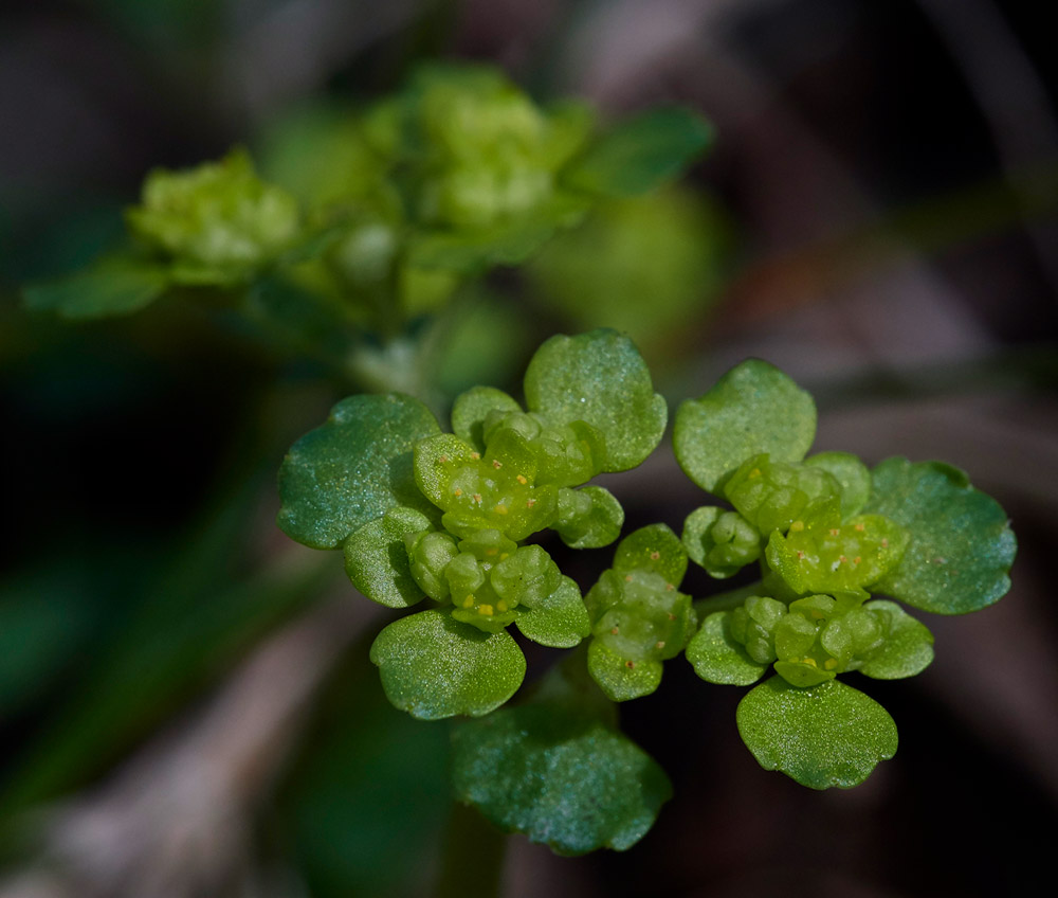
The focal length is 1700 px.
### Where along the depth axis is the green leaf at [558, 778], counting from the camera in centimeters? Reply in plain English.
8.2 cm, roughly.

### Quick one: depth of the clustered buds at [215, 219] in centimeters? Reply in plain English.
Maybe 10.2 cm.

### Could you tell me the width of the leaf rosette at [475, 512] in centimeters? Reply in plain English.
Around 1.9 cm, I'd say.

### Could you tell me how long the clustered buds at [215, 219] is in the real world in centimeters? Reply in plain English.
I make the clustered buds at [215, 219] about 1.0 cm.

